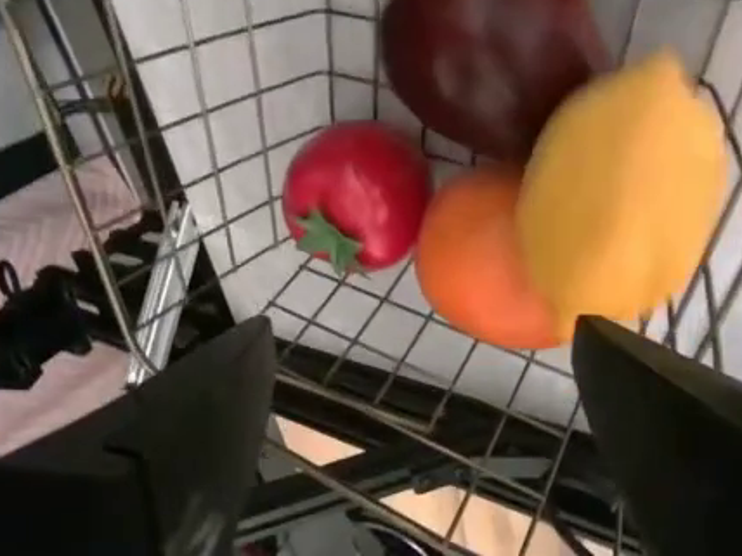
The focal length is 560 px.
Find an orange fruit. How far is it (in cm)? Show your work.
Position in the image: (479, 293)
Opposite edges: (457, 176), (498, 345)
Apparent size = sqrt((498 - 457)^2 + (345 - 176)^2) = 174 px
Actual size: about 6.7 cm
Depth = focal length * actual size / apparent size = 560 * 6.7 / 174 = 21.6 cm
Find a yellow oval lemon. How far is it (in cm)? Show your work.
Position in the image: (626, 175)
Opposite edges: (562, 106), (682, 286)
Apparent size = sqrt((682 - 562)^2 + (286 - 106)^2) = 216 px
Actual size: about 6.1 cm
Depth = focal length * actual size / apparent size = 560 * 6.1 / 216 = 15.8 cm
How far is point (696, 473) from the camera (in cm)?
7.0
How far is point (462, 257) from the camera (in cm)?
20.7
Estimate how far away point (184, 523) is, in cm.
6.8
